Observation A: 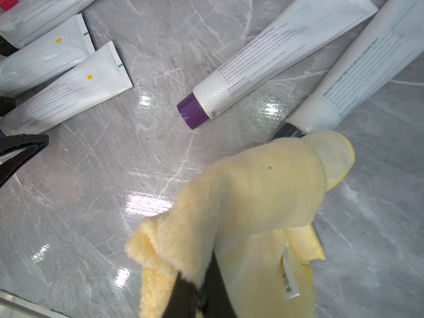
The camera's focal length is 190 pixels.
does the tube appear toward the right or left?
right
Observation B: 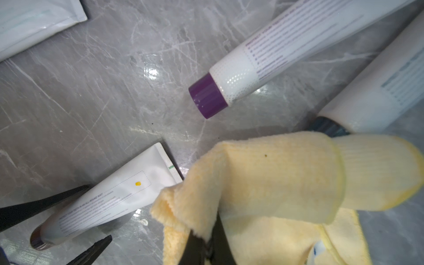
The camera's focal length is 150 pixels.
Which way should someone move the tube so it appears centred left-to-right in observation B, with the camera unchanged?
right
